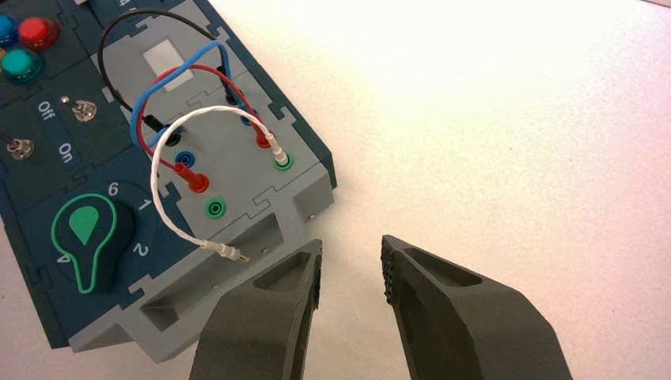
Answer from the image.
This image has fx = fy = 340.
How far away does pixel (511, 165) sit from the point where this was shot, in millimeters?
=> ~318 mm
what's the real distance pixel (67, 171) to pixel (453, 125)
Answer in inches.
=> ~13.2 in
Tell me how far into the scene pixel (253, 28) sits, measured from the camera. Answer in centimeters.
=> ~39.1 cm
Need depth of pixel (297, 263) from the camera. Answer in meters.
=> ~0.108 m
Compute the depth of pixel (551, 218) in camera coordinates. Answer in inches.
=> ~11.8 in
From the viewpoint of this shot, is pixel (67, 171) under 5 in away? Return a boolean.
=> False
